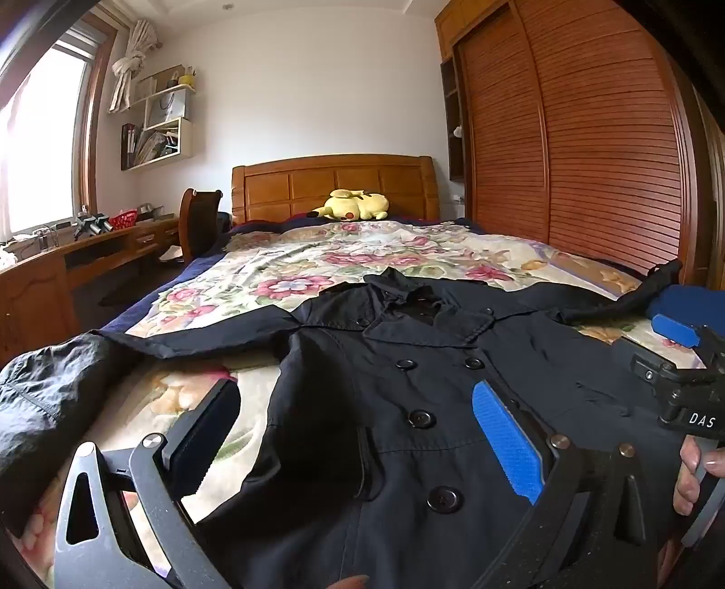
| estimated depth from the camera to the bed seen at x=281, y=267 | 33.4 in |
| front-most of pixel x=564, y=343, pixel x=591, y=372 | pixel x=591, y=372 |
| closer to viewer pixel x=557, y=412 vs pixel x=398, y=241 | pixel x=557, y=412 |
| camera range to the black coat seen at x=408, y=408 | 10.0 in |
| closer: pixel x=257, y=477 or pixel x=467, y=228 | pixel x=257, y=477 |
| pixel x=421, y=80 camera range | 62.3 in |
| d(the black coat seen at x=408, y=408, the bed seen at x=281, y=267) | 27.3 in |
